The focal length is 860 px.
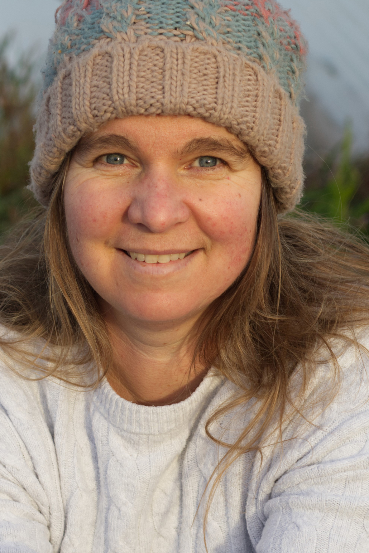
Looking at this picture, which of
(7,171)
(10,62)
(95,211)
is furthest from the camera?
(10,62)

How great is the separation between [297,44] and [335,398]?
73 cm

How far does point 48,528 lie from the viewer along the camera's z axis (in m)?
1.82

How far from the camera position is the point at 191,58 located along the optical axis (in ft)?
5.21

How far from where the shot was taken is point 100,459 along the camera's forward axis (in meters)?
1.82

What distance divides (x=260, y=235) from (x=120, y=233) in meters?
0.32

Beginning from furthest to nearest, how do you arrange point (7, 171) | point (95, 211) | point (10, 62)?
point (10, 62)
point (7, 171)
point (95, 211)

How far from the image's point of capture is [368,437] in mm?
1607

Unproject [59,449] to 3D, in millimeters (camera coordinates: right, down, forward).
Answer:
(-274, 377, 1848)

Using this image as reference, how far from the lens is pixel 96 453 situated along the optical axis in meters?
1.84

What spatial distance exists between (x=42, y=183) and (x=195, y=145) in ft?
1.36

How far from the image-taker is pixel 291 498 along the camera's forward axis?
1.60 metres

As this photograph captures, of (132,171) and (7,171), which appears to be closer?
(132,171)

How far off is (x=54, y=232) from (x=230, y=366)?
0.48m

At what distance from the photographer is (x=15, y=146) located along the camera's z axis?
19.7ft

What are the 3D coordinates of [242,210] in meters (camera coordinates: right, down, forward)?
(0.11, -0.13, 1.68)

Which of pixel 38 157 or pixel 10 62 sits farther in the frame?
pixel 10 62

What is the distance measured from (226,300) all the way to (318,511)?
509mm

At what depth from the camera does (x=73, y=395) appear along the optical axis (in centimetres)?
189

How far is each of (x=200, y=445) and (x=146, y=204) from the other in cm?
55

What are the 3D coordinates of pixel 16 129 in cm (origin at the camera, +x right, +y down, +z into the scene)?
(-118, -103, 603)

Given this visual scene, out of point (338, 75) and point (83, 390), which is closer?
point (83, 390)

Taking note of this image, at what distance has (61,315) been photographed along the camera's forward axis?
191cm
